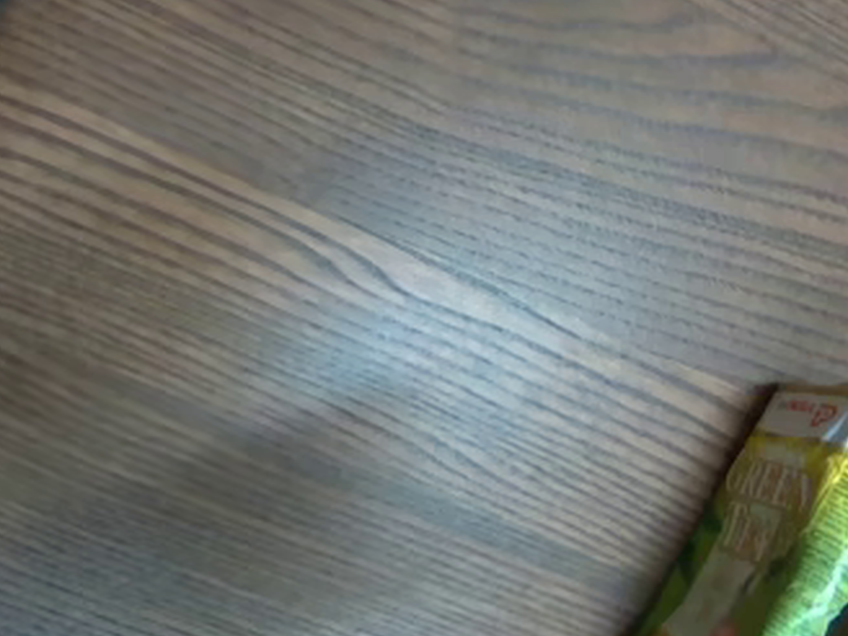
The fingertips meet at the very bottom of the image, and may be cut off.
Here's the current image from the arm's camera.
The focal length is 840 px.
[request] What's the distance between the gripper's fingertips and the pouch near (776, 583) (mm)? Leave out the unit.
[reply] 186
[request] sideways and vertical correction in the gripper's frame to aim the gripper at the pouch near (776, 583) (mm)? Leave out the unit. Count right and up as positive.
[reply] 105, -102
